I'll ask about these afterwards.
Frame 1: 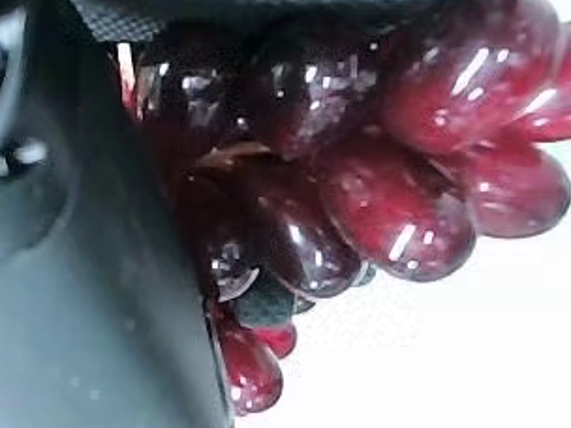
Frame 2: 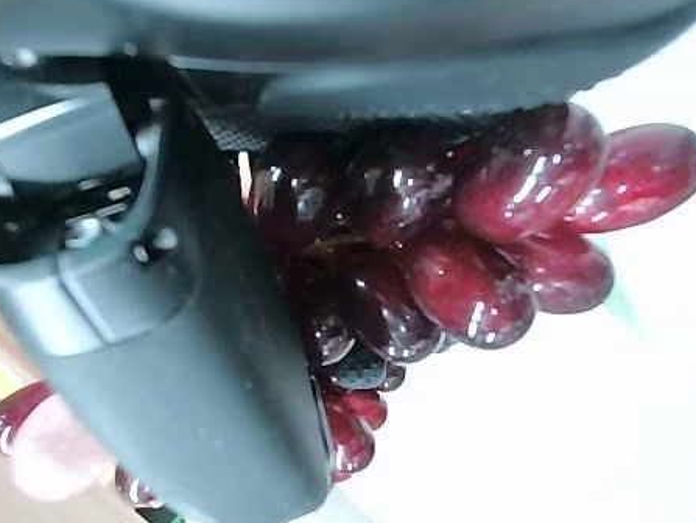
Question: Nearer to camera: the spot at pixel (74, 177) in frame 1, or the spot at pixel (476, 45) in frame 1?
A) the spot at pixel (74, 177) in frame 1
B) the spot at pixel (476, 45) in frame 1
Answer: A

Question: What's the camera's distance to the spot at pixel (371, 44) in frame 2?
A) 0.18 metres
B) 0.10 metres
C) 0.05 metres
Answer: C

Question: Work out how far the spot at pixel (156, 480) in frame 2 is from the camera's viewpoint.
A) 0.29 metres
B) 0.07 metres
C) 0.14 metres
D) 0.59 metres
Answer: B

